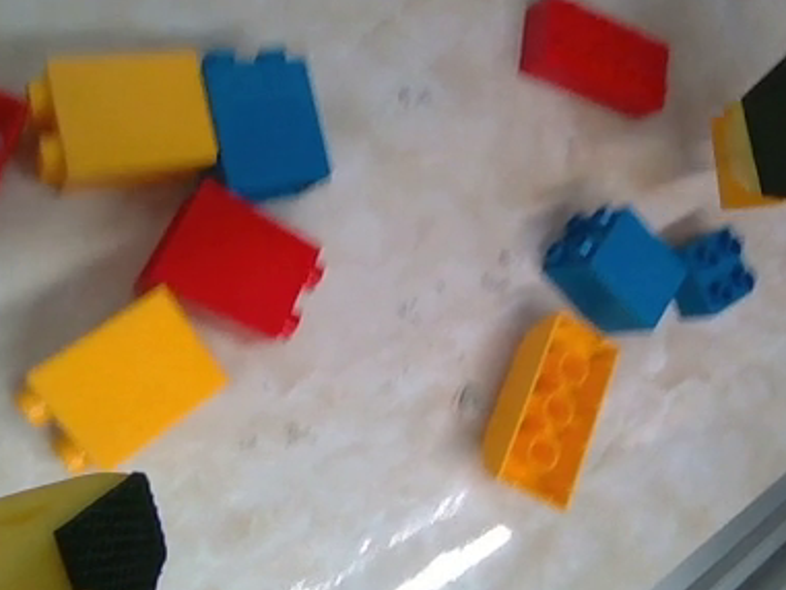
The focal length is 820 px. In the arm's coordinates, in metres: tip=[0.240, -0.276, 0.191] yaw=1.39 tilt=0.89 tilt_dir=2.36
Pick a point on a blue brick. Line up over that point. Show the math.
Blue brick: at (721, 279)
Going straight down, the gripper lands at: (172, 455)
Offset right in the image: about 0.209 m
Offset up in the image: about 0.070 m
Image right, in the arm's axes = (cos(yaw), sin(yaw)) = (cos(1.39), sin(1.39)) = (0.180, 0.984)
Image up, in the arm's axes = (-sin(yaw), cos(yaw)) = (-0.984, 0.180)
Move = offset right * image right + offset up * image up = 0.209 * (0.180, 0.984) + 0.070 * (-0.984, 0.180) = (-0.031, 0.218) m
Goal = tip + move = (0.240, -0.276) + (-0.031, 0.218) = (0.209, -0.058) m
Length of the move = sqrt((-0.031)^2 + 0.218^2) = 0.220 m
Lined up already (within 0.02 m)? 0.220 >= 0.02, so no
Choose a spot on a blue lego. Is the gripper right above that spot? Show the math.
Blue lego: at (263, 97)
Going straight down, the gripper lands at: (172, 455)
Offset right in the image: about 0.008 m
Offset up in the image: about 0.103 m
Image right, in the arm's axes = (cos(yaw), sin(yaw)) = (cos(1.39), sin(1.39)) = (0.180, 0.984)
Image up, in the arm's axes = (-sin(yaw), cos(yaw)) = (-0.984, 0.180)
Move = offset right * image right + offset up * image up = 0.008 * (0.180, 0.984) + 0.103 * (-0.984, 0.180) = (-0.100, 0.026) m
Goal = tip + move = (0.240, -0.276) + (-0.100, 0.026) = (0.140, -0.250) m
Length of the move = sqrt((-0.100)^2 + 0.026^2) = 0.103 m
Lined up (within 0.02 m)? 0.103 >= 0.02, so no
